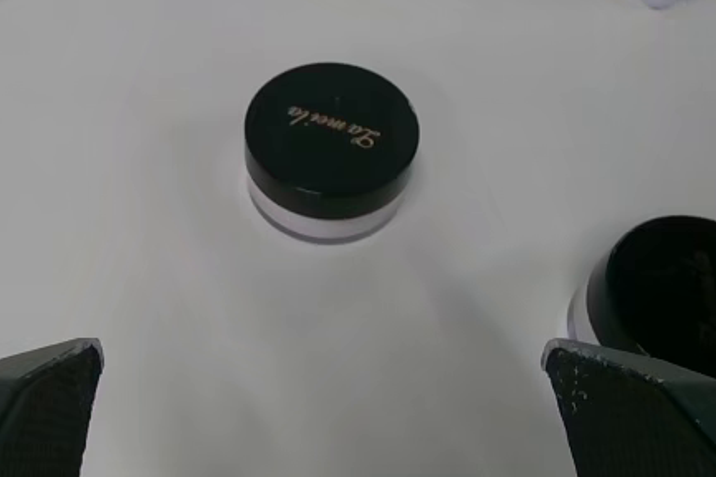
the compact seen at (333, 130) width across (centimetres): 5.0
